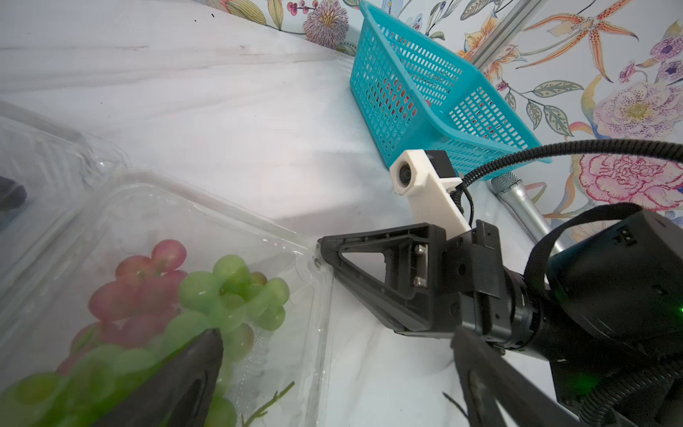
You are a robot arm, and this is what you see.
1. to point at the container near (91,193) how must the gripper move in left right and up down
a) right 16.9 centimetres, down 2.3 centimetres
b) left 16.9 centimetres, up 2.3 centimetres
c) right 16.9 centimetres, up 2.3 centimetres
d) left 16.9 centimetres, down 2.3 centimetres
b)
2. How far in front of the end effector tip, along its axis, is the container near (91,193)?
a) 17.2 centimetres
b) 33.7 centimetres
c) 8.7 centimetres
c)
